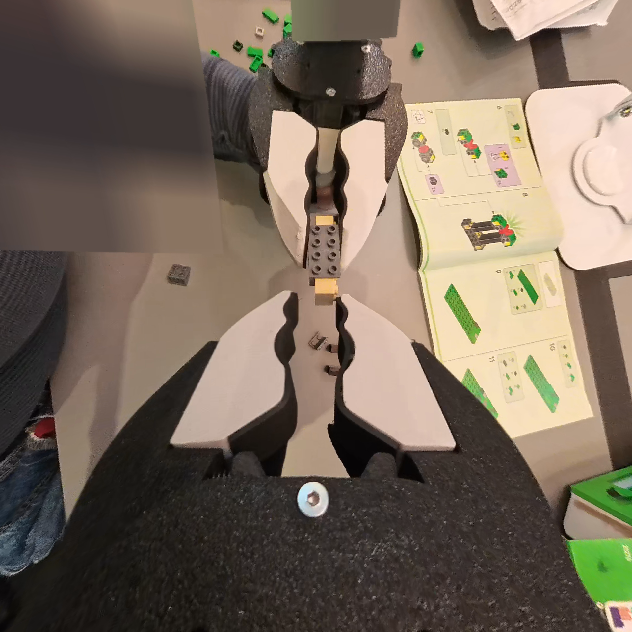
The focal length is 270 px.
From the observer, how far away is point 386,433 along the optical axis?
0.065m

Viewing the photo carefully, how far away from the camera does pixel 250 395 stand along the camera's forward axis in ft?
0.243

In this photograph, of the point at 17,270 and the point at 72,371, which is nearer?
the point at 17,270

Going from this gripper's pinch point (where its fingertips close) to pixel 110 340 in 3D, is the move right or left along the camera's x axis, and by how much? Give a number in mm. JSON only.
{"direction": "left", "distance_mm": 188}

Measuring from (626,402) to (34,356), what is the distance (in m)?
0.608

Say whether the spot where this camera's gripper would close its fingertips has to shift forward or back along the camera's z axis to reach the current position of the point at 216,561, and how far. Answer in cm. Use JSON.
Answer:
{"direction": "back", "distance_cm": 10.1}

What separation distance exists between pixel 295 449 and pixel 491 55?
20.01 inches

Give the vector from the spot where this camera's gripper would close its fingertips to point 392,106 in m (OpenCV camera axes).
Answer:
(0.046, -0.117, 0.017)

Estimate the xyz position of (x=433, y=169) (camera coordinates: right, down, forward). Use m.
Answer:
(0.132, -0.165, 0.300)

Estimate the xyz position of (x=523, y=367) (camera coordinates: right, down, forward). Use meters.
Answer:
(0.235, 0.058, 0.300)

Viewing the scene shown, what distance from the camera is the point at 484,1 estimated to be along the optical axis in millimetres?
296

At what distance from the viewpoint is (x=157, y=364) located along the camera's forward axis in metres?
0.248

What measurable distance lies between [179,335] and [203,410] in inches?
8.19

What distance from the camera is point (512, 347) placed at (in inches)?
11.80

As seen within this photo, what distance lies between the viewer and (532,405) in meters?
0.298

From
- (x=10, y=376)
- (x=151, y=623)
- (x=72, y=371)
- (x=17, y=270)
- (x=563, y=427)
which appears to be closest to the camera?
(x=151, y=623)

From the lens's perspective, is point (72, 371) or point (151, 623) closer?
point (151, 623)

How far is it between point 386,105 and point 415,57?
235 mm

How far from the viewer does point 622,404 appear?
0.317 m

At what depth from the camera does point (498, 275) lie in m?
0.302

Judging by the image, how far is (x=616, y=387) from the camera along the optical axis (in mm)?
318

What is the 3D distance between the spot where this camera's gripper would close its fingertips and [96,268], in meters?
0.229

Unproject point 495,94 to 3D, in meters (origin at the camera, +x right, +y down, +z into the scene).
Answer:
(0.217, -0.267, 0.320)

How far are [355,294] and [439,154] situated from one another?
19.1 centimetres

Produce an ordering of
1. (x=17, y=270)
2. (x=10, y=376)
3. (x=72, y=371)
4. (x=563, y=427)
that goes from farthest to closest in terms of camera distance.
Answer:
(x=563, y=427)
(x=72, y=371)
(x=10, y=376)
(x=17, y=270)

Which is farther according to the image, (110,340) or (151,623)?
(110,340)

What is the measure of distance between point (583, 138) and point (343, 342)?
458 millimetres
